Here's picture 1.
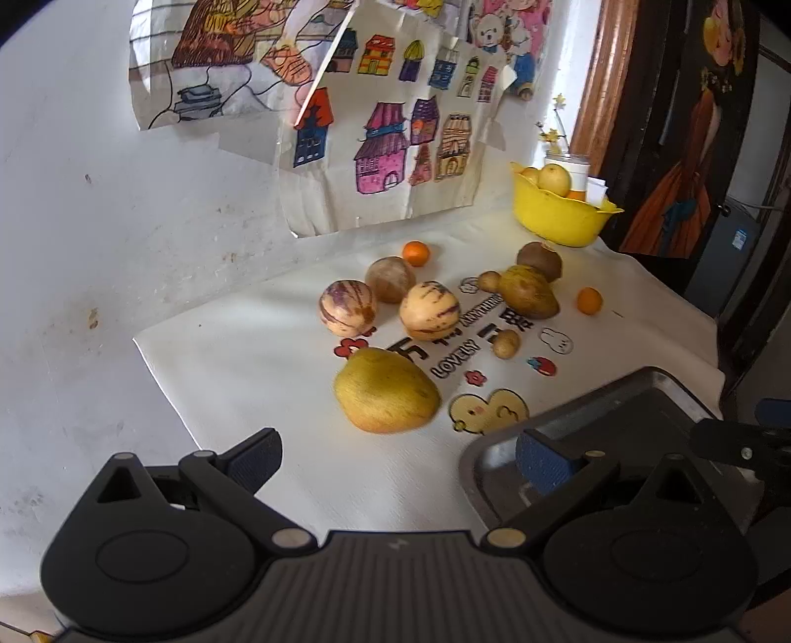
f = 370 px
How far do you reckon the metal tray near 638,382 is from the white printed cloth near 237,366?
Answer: 38.0 centimeters
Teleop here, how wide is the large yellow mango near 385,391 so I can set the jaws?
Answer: 6.5 centimeters
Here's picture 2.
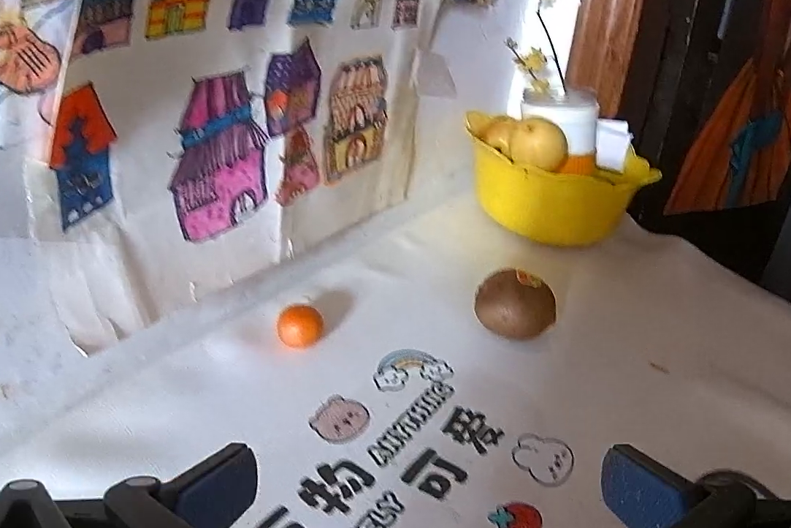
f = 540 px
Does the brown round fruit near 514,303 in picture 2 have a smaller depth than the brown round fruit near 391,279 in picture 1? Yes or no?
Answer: no
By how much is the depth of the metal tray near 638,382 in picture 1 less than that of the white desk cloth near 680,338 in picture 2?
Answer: 14.8 centimeters
